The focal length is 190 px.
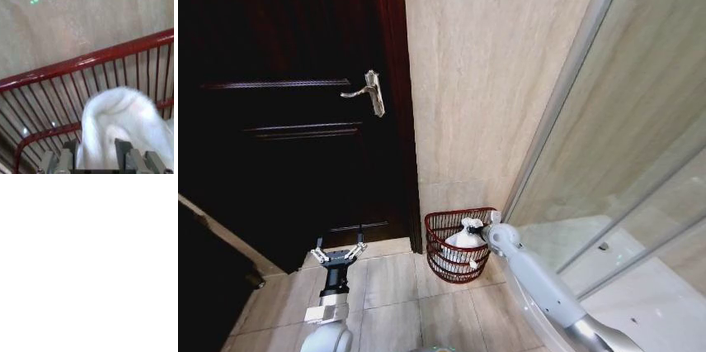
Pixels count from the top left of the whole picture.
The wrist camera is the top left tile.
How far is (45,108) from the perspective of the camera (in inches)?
14.46

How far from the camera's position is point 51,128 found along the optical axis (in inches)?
15.80

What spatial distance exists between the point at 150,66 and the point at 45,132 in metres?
0.230

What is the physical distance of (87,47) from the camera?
302 mm

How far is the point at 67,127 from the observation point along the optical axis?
0.398 meters

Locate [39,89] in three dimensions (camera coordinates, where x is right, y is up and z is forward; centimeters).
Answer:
(-8.2, -0.3, 33.9)

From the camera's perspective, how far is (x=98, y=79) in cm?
33.0

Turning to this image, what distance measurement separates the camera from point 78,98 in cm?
35.4

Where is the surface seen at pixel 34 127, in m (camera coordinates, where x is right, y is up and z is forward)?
(-0.106, -0.061, 0.392)

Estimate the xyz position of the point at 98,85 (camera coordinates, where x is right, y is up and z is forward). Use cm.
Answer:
(2.1, 0.2, 33.7)

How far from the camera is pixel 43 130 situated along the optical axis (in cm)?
40.3

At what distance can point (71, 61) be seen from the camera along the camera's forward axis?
0.296 meters

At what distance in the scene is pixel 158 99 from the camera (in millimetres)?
378

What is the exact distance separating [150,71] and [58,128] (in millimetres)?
199

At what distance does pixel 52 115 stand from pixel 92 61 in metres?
0.140
